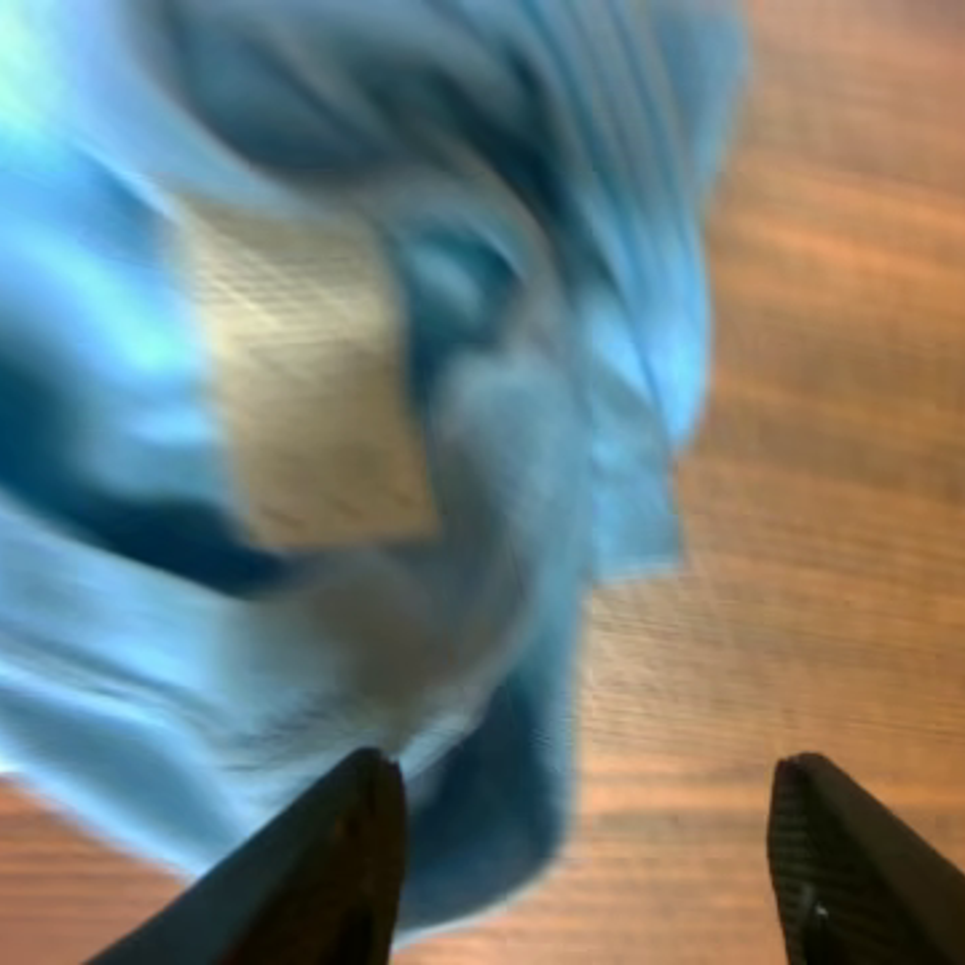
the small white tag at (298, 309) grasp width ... 3.6 centimeters.
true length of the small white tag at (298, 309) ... 6.1 centimeters.
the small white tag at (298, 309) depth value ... 15.7 centimeters.
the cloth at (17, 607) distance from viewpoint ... 17.2 centimeters.
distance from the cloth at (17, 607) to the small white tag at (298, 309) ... 8.5 centimeters.
